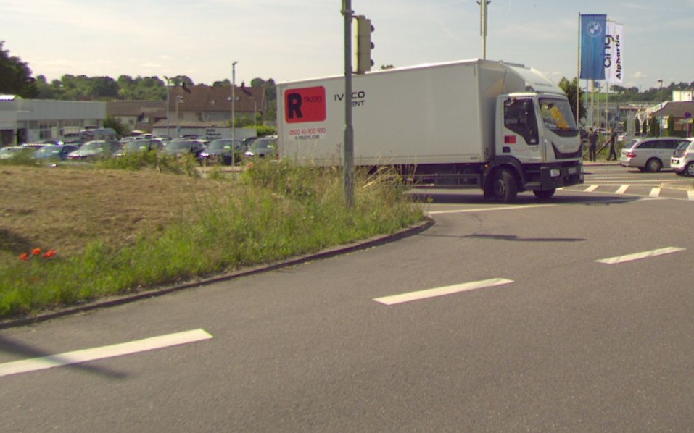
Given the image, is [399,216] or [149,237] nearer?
[149,237]

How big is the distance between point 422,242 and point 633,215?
5129mm

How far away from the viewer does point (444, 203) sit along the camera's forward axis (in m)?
18.5

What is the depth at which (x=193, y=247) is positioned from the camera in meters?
7.86

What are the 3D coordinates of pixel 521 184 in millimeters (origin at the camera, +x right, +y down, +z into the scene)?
(4462, -758, 18045)

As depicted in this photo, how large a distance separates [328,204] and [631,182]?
56.6ft

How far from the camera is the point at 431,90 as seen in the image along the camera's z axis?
18.6 metres

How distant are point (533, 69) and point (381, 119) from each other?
4347mm

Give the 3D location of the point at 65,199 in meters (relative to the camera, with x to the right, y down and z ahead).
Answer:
(-4.43, -0.30, 12.23)

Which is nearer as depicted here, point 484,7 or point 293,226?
point 293,226

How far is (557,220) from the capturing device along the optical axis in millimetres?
12280

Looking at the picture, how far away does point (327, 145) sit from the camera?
21137mm

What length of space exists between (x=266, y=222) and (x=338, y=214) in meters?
1.02

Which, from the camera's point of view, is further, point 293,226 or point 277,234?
point 293,226

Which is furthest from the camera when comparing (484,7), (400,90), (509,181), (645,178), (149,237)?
(484,7)

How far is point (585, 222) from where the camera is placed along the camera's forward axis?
1157 centimetres

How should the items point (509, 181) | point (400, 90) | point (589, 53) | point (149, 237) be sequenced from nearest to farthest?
point (149, 237)
point (509, 181)
point (400, 90)
point (589, 53)

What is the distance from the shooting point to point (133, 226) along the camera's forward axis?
32.4 ft

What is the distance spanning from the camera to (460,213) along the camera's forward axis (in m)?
15.0

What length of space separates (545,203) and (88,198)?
9821mm

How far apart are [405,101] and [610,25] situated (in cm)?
2637

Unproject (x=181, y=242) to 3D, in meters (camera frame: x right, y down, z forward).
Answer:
(-1.57, 0.22, 7.31)

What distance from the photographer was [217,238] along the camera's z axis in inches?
322
